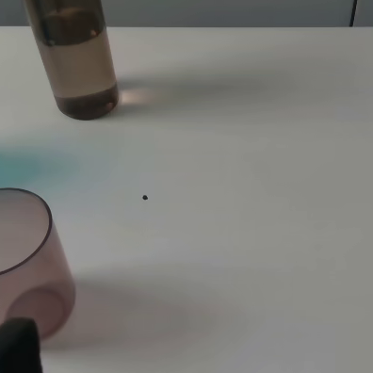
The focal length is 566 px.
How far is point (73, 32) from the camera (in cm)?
49.1
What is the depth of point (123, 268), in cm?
42.8
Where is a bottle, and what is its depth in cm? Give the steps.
Pixel: (75, 46)
Opposite edges: (37, 43), (105, 30)
Span in pixels = √((105 - 37)² + (43 - 30)²) = 69 px
True span ≈ 6.1 cm
Depth = focal length · true span / span in pixels = 566 · 6.1 / 69 = 50.0 cm
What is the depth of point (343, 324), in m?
0.389
